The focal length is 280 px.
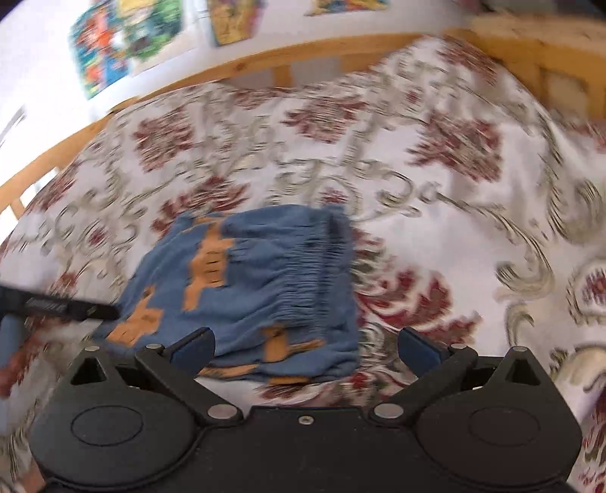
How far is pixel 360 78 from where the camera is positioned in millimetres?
603

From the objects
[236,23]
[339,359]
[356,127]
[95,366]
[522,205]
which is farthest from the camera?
[236,23]

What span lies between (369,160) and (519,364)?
0.356 metres

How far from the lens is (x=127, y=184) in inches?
18.16

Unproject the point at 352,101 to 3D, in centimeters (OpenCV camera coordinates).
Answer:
(8.9, -31.3, 49.1)

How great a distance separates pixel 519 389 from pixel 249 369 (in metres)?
0.152

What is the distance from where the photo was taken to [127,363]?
0.073 m

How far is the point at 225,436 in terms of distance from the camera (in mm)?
48

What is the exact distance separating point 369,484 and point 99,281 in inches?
15.78

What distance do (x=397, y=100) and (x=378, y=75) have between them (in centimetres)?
13.4

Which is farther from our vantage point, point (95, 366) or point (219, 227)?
point (219, 227)

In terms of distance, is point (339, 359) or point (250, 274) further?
point (250, 274)

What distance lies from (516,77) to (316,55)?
523 millimetres

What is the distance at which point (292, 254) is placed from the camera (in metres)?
0.205

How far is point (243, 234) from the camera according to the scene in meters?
0.244

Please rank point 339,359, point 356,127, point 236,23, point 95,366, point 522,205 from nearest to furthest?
1. point 95,366
2. point 339,359
3. point 522,205
4. point 356,127
5. point 236,23

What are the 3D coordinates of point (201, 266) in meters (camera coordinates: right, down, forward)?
(-0.094, 0.005, 0.241)

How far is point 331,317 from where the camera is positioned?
0.194 metres

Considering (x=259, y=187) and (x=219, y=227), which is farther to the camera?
(x=259, y=187)

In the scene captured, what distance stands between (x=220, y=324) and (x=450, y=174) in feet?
0.949

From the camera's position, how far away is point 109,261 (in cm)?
33.4

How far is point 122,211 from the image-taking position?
42.7 centimetres

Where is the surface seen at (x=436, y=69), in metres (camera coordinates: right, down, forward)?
(0.260, -0.383, 0.428)
